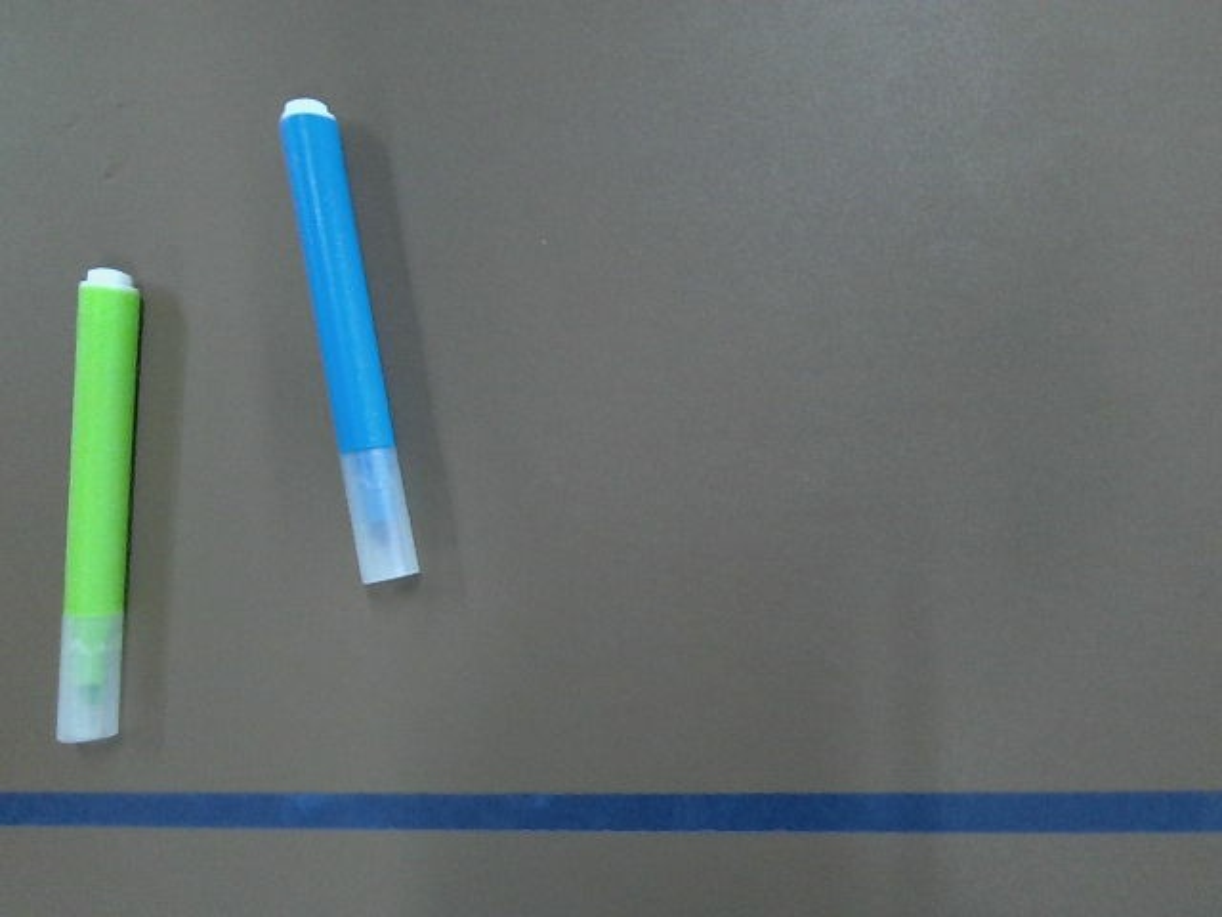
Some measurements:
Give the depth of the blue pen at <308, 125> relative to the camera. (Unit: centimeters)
The distance between the lens and the blue pen at <308, 125> is 23.4 centimeters.
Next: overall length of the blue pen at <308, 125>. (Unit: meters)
Lengthwise, the blue pen at <308, 125> comes in at around 0.130 meters.
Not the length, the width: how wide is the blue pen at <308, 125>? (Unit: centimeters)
Width-wise, the blue pen at <308, 125> comes in at 1.4 centimeters.
